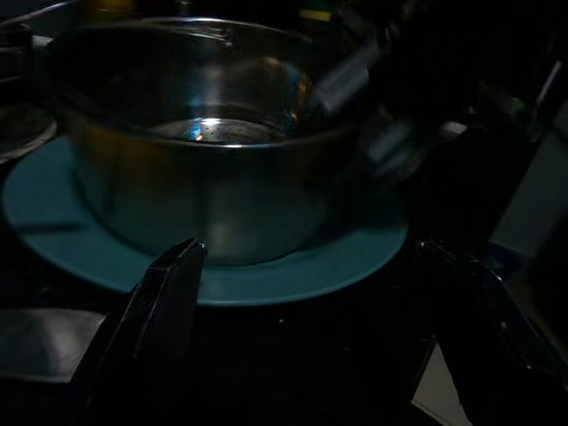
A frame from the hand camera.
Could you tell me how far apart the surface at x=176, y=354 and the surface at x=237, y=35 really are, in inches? 7.7 in
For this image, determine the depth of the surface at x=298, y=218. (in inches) 6.5 in
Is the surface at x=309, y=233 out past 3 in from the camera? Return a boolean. true
